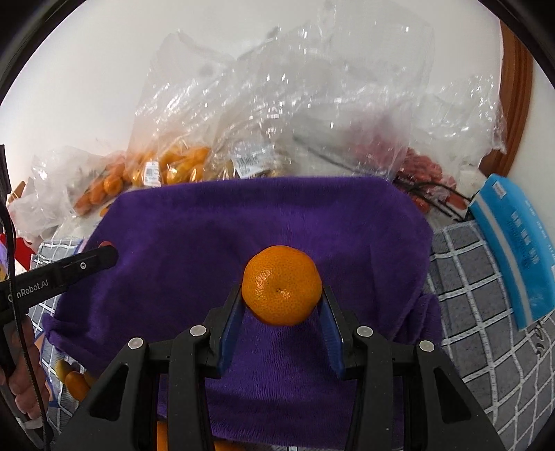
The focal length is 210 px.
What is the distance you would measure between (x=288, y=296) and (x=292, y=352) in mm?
59

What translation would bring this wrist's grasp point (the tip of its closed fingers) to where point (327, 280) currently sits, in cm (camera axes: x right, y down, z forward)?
(3.4, -0.3, 3.2)

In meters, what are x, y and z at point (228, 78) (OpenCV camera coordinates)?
(-0.070, -0.205, 0.215)

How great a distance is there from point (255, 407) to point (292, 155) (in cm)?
22.7

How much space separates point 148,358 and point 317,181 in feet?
0.616

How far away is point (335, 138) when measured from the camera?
0.189 metres

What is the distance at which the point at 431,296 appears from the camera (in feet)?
0.359

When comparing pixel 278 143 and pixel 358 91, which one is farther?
pixel 278 143

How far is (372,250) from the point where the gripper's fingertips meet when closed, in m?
0.087

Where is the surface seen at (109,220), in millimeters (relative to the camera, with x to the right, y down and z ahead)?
(-214, -20, 201)

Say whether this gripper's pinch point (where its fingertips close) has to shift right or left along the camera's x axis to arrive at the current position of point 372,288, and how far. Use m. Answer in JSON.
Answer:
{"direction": "right", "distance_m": 0.069}

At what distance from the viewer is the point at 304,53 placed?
135 millimetres

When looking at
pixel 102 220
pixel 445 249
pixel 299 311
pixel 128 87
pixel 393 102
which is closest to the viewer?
pixel 299 311

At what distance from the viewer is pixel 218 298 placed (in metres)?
0.160

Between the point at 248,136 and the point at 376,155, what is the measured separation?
139 mm

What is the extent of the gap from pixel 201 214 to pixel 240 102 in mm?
141

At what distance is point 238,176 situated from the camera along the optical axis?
0.761ft

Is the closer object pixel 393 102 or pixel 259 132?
pixel 393 102

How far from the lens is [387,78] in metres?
0.116

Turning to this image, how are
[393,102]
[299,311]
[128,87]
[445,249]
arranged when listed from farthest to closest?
[128,87]
[445,249]
[393,102]
[299,311]

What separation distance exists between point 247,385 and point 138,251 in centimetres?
17.9

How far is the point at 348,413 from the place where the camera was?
0.306 feet

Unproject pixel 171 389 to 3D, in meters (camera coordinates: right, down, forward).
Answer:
(-0.032, 0.045, 0.045)

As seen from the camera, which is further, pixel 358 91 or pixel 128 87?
pixel 128 87

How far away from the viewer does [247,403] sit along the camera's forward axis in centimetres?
10.5

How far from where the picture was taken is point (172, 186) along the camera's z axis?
215 millimetres

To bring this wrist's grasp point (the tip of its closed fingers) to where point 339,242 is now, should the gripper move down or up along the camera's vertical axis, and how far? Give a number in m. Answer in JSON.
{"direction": "up", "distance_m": 0.031}
